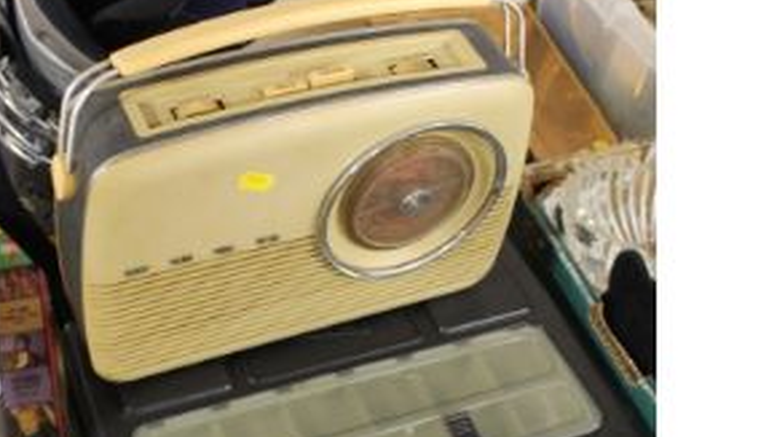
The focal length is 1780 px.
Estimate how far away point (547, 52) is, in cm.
168.2
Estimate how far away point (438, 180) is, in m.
1.187
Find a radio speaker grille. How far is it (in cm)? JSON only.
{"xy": [258, 301], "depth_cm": 120.6}
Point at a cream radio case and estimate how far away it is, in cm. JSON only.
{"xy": [288, 175], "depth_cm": 111.1}
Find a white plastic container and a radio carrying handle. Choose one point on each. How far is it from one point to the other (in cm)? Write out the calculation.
White plastic container: at (598, 30), depth ≈ 160.1 cm
Radio carrying handle: at (271, 28), depth ≈ 108.8 cm
Gap in the image plane ≈ 29.2 cm
Depth gap = 160.1 - 108.8 = 51.3 cm
Distance = √(gap in the image plane² + depth gap²) = √(29.2² + 51.3²) = 59.0 cm
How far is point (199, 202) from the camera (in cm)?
109.5
